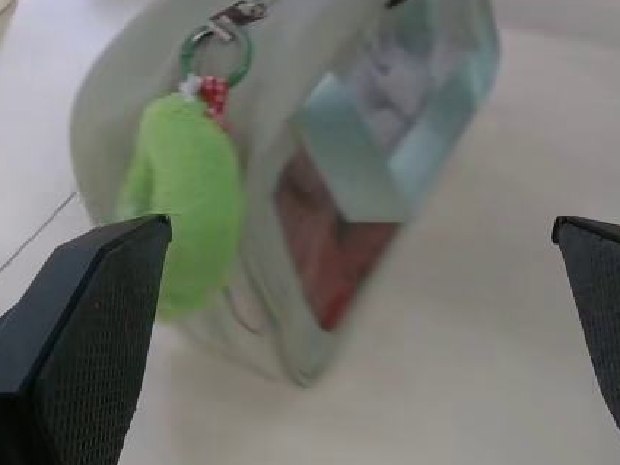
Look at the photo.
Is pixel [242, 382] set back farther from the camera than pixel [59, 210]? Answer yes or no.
no

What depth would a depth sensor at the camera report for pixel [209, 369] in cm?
27.8

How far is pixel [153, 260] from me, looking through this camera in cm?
9.3

